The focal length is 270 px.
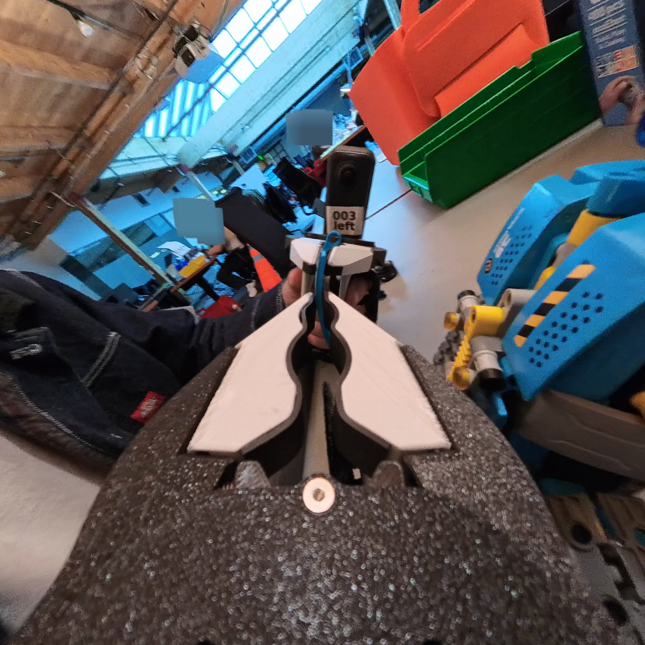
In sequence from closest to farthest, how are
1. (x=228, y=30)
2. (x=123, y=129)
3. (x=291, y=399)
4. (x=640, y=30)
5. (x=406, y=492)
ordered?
(x=406, y=492) < (x=291, y=399) < (x=640, y=30) < (x=123, y=129) < (x=228, y=30)

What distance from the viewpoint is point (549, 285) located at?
0.240 feet

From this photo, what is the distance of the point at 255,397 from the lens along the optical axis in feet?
0.25

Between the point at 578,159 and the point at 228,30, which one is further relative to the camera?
the point at 228,30

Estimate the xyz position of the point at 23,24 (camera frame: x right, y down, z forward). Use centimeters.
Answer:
(-299.7, -298.4, 270.8)

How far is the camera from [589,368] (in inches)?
2.69

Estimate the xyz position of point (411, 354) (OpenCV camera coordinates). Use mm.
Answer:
(30, 11, 92)

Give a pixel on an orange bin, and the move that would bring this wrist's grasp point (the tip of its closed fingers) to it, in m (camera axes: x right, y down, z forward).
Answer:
(436, 70), offset (0.223, -0.477, 0.376)

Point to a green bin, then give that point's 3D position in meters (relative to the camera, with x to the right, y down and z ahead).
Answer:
(506, 139), at (0.281, -0.279, 0.414)

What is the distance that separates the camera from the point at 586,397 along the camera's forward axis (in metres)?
0.07

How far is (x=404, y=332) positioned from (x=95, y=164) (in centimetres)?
623.3

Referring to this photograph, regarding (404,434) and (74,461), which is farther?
(74,461)

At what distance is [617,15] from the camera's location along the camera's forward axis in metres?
0.29

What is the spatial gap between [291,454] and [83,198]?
6725 mm

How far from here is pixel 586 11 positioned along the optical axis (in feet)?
1.02

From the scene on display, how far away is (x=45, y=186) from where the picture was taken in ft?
14.54

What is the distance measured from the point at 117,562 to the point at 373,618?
40 millimetres

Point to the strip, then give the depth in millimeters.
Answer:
[321,279], 136 millimeters

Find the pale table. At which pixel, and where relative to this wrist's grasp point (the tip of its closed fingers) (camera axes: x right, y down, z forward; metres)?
[436, 244], offset (0.176, -0.105, 0.264)

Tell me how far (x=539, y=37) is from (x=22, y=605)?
1.07 m

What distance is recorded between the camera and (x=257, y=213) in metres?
1.45
